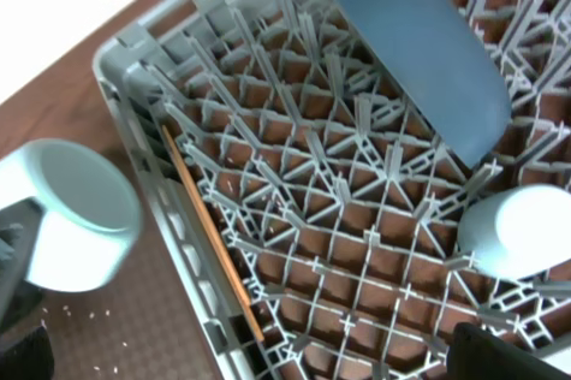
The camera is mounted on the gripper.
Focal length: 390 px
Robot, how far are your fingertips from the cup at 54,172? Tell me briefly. roughly 21.5 cm
